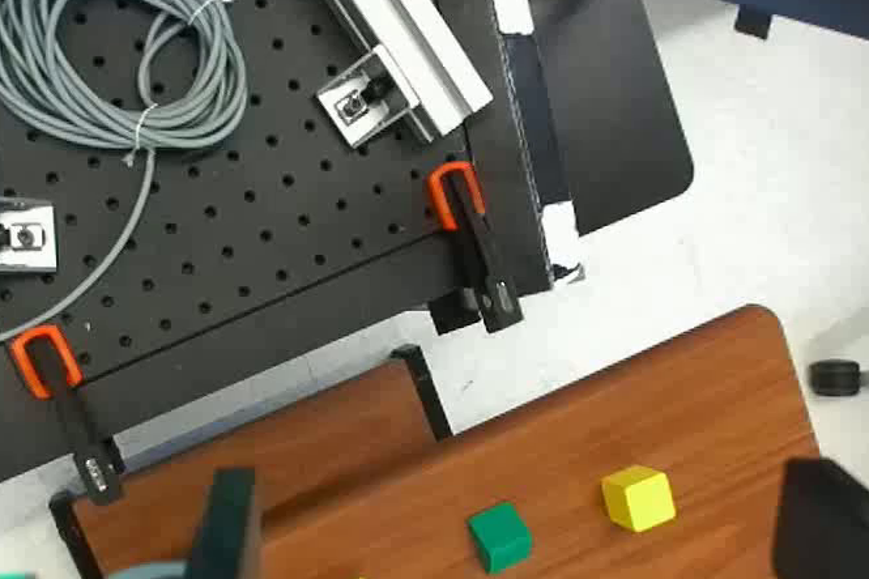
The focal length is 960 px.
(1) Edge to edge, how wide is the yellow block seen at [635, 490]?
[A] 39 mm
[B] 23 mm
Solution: A
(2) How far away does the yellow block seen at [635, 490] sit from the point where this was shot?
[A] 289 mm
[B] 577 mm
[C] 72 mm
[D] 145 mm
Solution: B
